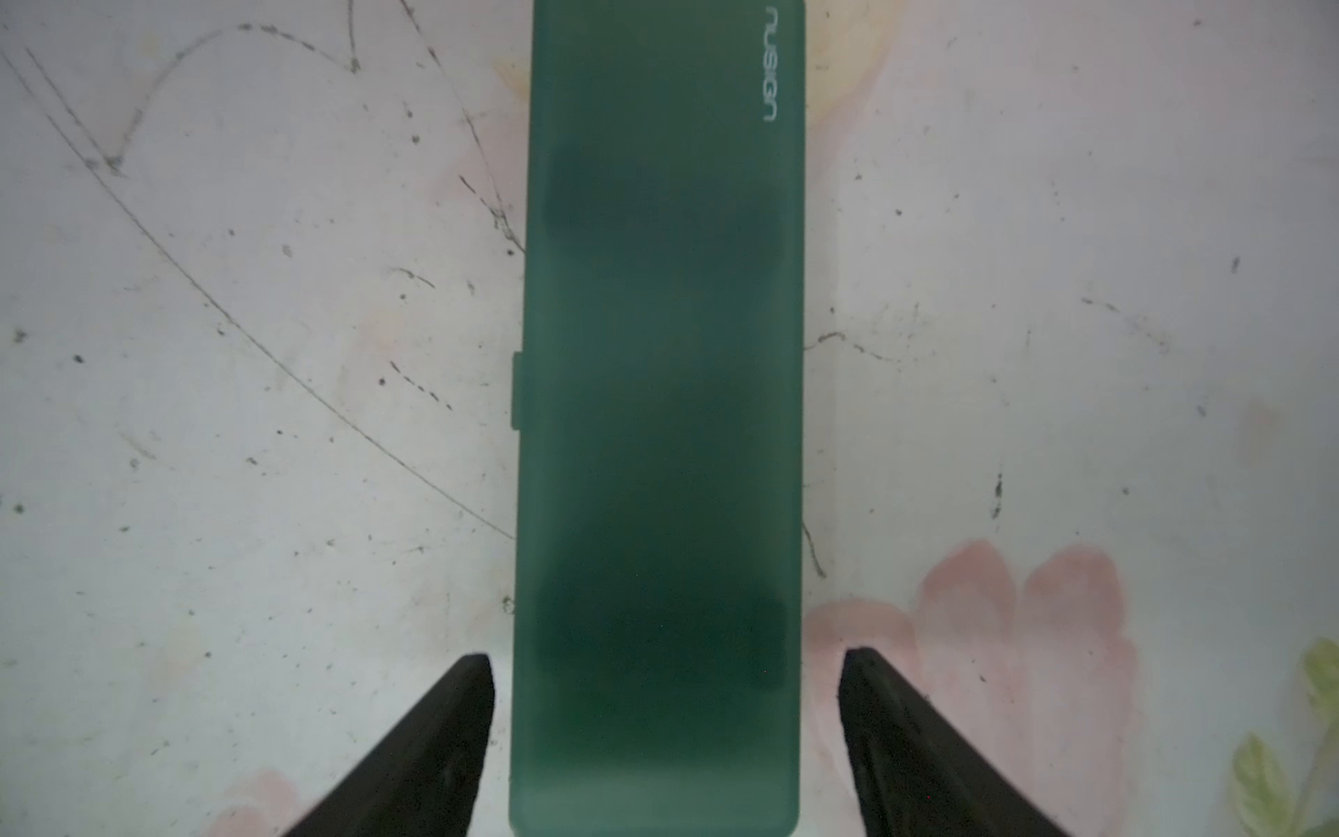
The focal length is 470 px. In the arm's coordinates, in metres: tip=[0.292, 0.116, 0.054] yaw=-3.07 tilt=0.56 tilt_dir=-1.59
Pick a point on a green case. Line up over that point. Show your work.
Green case: at (660, 363)
Where the gripper would land: (662, 648)
Gap right in the picture ≈ -0.002 m
Gap up in the picture ≈ 0.062 m
Picture right, in the arm's axes = (cos(yaw), sin(yaw)) = (cos(-3.07), sin(-3.07)) = (-0.997, -0.072)
Picture up, in the arm's axes = (-sin(yaw), cos(yaw)) = (0.072, -0.997)
Move = gap right × picture right + gap up × picture up = -0.002 × (-0.997, -0.072) + 0.062 × (0.072, -0.997) = (0.006, -0.062) m
Target = tip + move = (0.292, 0.116) + (0.006, -0.062) = (0.298, 0.054) m
Length of the move = √(0.006² + (-0.062)²) = 0.062 m
Lined up before the move (within 0.02 m)? 0.062 ≥ 0.02, so no
